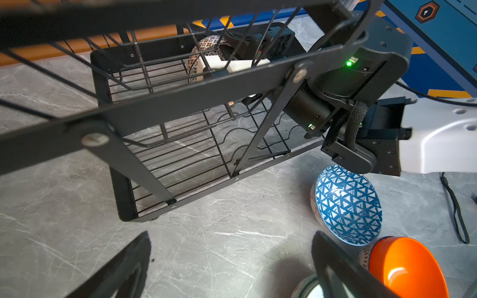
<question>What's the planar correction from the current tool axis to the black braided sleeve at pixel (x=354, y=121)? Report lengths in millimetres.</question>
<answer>right: 134 mm, up: 29 mm</answer>
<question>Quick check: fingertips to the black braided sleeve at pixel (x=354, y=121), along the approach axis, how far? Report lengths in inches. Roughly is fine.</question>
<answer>about 4 in</answer>
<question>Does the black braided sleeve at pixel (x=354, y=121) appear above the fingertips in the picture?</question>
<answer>yes</answer>
